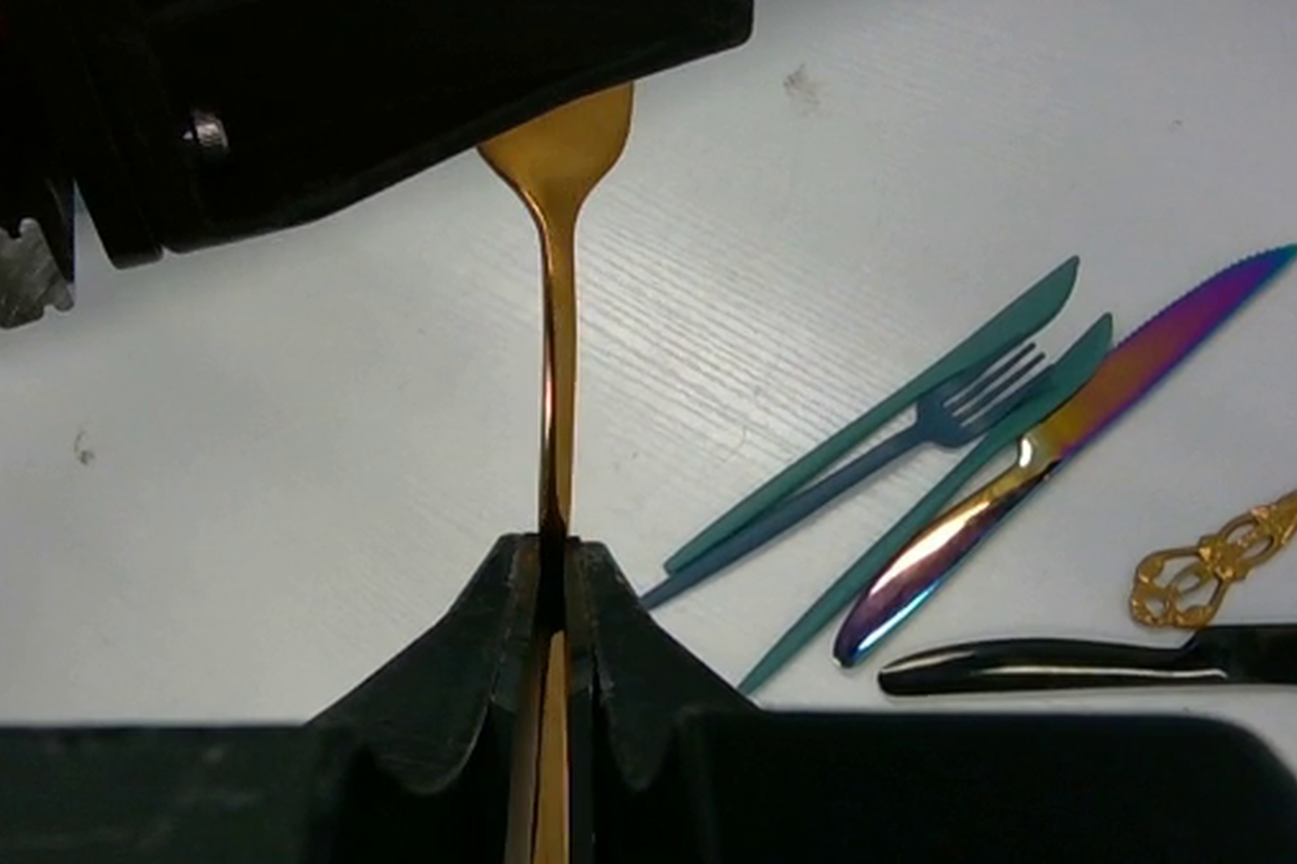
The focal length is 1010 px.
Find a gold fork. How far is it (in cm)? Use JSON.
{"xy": [554, 155], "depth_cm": 13.3}
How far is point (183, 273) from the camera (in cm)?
47.6
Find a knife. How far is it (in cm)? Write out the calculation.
Pixel: (1188, 321)
Edge pixels: (833, 646), (1257, 255)
Span in pixels = √((1257 - 833)² + (646 - 255)²) = 577 px
True span ≈ 20.2 cm
Distance from the camera = focal length · true span / span in pixels = 1010 · 20.2 / 577 = 35.4 cm
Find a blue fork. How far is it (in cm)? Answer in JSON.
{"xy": [965, 408], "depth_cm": 36.0}
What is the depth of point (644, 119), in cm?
43.4
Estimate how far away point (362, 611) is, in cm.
39.9
